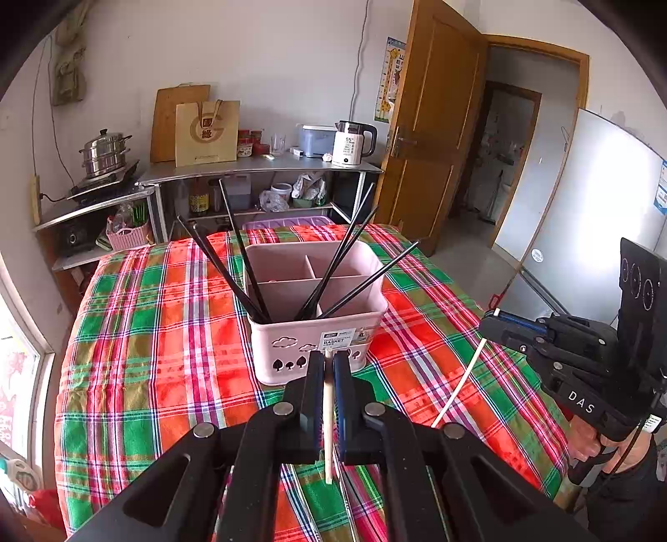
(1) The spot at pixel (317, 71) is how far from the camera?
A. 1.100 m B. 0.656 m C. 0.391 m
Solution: A.
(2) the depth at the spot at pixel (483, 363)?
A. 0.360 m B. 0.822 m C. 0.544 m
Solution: A.
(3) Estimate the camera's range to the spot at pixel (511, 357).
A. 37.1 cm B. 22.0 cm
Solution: A.
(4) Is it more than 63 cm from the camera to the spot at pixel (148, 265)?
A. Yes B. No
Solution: B.
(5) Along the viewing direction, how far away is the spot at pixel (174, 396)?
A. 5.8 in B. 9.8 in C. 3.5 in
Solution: B.
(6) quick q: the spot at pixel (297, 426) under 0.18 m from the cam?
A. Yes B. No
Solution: A.
